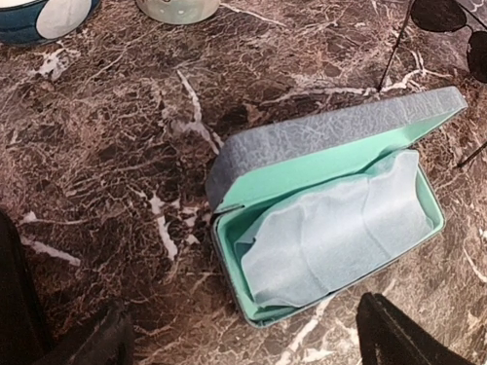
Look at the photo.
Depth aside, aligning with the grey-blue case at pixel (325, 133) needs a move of 33 millimeters right and 35 millimeters up.
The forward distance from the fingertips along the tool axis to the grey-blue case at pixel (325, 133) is 61 millimeters.
